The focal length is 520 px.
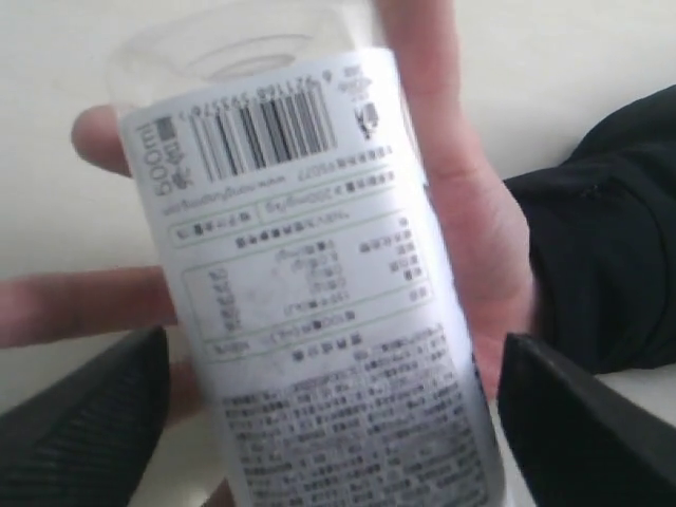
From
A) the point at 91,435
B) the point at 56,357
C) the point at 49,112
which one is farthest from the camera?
the point at 49,112

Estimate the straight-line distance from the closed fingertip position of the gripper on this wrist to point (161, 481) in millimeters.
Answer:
105

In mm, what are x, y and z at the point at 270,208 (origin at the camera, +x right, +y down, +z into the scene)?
(-11, -4, 87)

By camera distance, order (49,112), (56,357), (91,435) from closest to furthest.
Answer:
(91,435)
(56,357)
(49,112)

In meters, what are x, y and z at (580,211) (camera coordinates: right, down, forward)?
(0.091, -0.007, 0.196)

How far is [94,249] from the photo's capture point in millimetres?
199

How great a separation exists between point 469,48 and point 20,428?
30.3 cm

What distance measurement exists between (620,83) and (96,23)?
327mm

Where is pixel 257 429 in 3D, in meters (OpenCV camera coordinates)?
(-0.014, 0.035, 0.091)

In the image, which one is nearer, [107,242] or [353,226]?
[353,226]

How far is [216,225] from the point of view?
0.087 m

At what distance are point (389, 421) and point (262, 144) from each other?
0.173 ft

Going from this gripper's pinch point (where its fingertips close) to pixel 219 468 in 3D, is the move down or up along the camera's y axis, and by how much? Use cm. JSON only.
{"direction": "down", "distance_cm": 5.5}

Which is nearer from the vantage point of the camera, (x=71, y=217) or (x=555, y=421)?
(x=555, y=421)

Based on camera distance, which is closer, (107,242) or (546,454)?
(546,454)

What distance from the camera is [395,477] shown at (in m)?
0.093

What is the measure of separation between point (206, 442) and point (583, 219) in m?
0.161

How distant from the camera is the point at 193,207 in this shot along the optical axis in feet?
0.288

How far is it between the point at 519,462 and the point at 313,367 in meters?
0.054

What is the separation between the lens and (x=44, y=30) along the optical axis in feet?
0.719

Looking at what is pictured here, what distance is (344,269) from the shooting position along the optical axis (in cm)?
8.9

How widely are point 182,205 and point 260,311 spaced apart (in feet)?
0.073

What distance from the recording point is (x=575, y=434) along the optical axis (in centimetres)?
8.9

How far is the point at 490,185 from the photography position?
13.4cm

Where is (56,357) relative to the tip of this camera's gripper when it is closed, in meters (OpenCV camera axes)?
(-0.099, 0.013, 0.063)

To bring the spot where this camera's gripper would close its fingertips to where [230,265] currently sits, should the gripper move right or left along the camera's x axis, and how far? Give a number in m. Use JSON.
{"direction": "left", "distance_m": 0.020}

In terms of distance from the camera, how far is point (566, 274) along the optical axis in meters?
0.183
